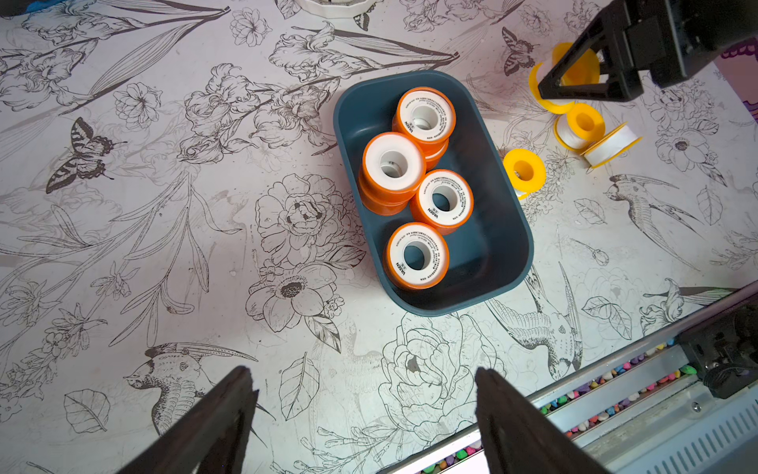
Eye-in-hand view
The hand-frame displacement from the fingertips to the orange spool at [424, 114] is 7cm right, 6cm up and 29cm forward.
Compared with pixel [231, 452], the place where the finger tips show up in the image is higher.
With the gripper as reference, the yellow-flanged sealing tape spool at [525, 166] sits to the right.
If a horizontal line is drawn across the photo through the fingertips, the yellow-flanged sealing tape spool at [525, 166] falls above it.
